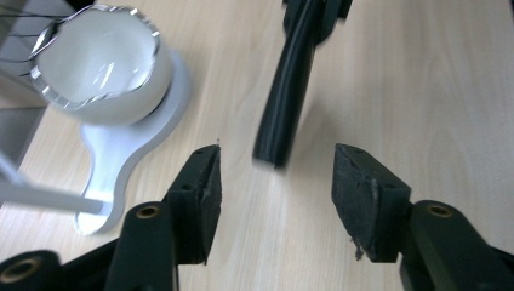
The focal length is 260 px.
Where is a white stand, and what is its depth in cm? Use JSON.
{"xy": [118, 144], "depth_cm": 31.5}
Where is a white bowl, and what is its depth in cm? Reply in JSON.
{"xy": [101, 73], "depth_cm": 31.7}
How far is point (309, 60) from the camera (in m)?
0.151
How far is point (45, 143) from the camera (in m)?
0.387
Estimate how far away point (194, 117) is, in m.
0.312
